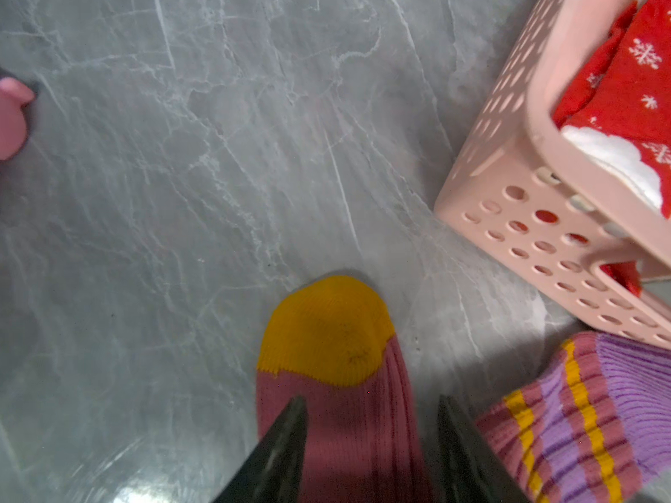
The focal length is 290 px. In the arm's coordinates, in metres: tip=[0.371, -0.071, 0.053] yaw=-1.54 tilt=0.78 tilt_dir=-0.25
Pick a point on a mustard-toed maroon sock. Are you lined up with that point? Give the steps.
Mustard-toed maroon sock: pixel (331, 342)
Spot straight below the gripper: (361, 394)
Offset right in the image ≈ -0.012 m
Offset up in the image ≈ 0.019 m
Image right, in the arm's axes = (cos(yaw), sin(yaw)) = (cos(-1.54), sin(-1.54)) = (0.031, -1.000)
Image up, in the arm's axes = (-sin(yaw), cos(yaw)) = (1.000, 0.031)
Move = offset right × image right + offset up × image up = -0.012 × (0.031, -1.000) + 0.019 × (1.000, 0.031) = (0.019, 0.013) m
Target = tip + move = (0.371, -0.071) + (0.019, 0.013) = (0.390, -0.058) m
Distance to move = √(0.019² + 0.013²) = 0.023 m
Lined up (within 0.02 m)? 0.023 ≥ 0.02, so no
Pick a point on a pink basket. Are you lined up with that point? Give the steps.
Pink basket: pixel (536, 239)
Spot straight below the gripper: (361, 394)
Offset right in the image ≈ 0.069 m
Offset up in the image ≈ 0.059 m
Image right, in the arm's axes = (cos(yaw), sin(yaw)) = (cos(-1.54), sin(-1.54)) = (0.031, -1.000)
Image up, in the arm's axes = (-sin(yaw), cos(yaw)) = (1.000, 0.031)
Move = offset right × image right + offset up × image up = 0.069 × (0.031, -1.000) + 0.059 × (1.000, 0.031) = (0.061, -0.067) m
Target = tip + move = (0.371, -0.071) + (0.061, -0.067) = (0.432, -0.138) m
Distance to move = √(0.061² + (-0.067)²) = 0.091 m
Lined up (within 0.02 m)? 0.091 ≥ 0.02, so no
